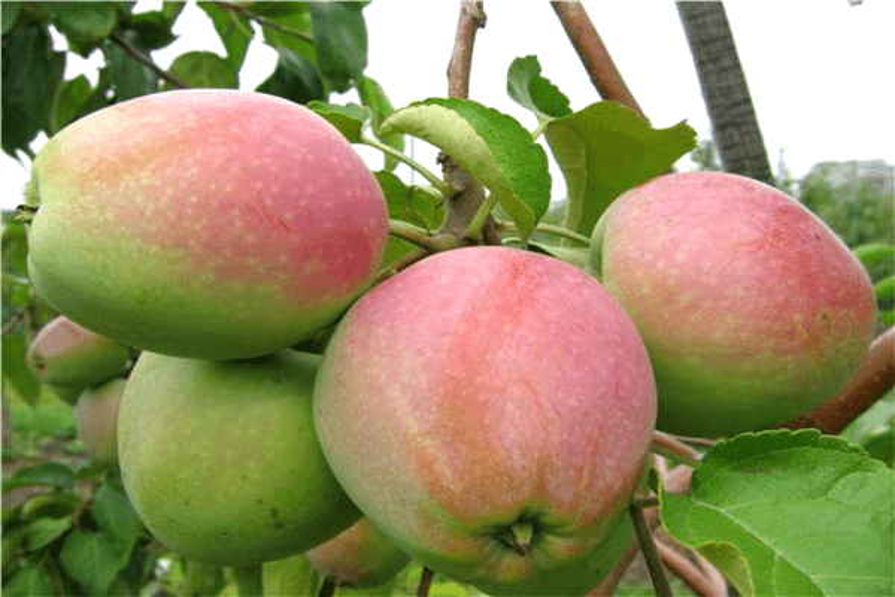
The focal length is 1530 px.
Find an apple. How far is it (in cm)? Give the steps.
Location: (205, 224)
Edges: (35, 218), (387, 227)
Span in the image = √((387 − 35)² + (227 − 218)²) = 352 px
Real span ≈ 7.8 cm
Depth = focal length × real span / span in the image = 1530 × 7.8 / 352 = 33.9 cm
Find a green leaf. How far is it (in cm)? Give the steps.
Location: (484, 151)
Edges: (412, 103), (549, 199)
Span in the image = √((549 − 412)² + (199 − 103)²) = 167 px
Real span ≈ 4.0 cm
Depth = focal length × real span / span in the image = 1530 × 4.0 / 167 = 36.6 cm
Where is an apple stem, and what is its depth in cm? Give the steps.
Location: (546, 230)
Edges: (497, 223), (589, 239)
Span in the image = √((589 − 497)² + (239 − 223)²) = 93 px
Real span ≈ 2.6 cm
Depth = focal length × real span / span in the image = 1530 × 2.6 / 93 = 42.8 cm
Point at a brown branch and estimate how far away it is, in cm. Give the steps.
Location: (146, 61)
Edges: (111, 35), (188, 88)
Span in the image = √((188 − 111)² + (88 − 35)²) = 93 px
Real span ≈ 4.5 cm
Depth = focal length × real span / span in the image = 1530 × 4.5 / 93 = 74.0 cm
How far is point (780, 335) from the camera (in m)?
0.35
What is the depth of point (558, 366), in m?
0.33
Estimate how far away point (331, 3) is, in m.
0.69
